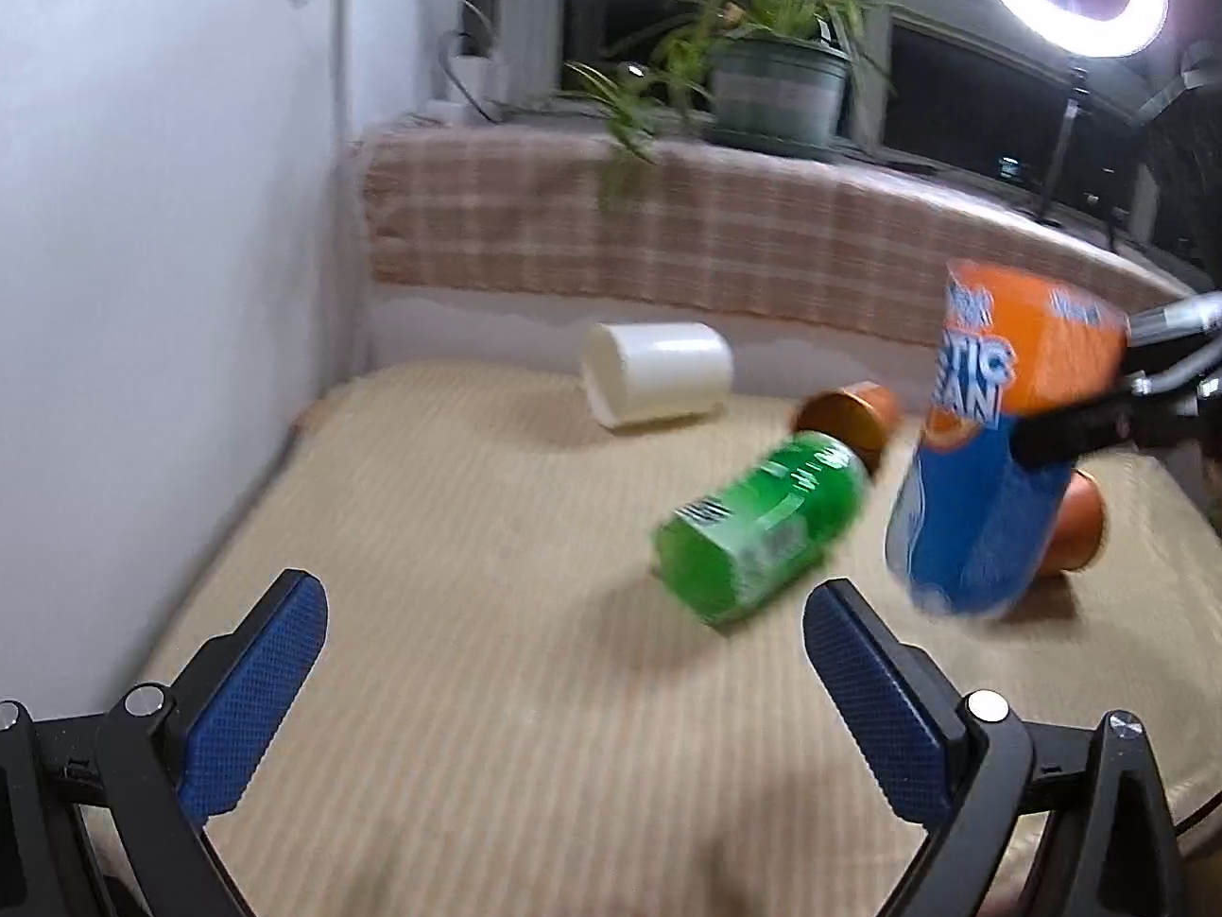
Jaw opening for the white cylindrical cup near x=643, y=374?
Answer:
67 mm.
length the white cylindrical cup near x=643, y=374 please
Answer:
112 mm.
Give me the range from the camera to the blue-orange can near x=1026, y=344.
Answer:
134 mm.
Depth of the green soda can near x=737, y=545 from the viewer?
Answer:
249 mm.
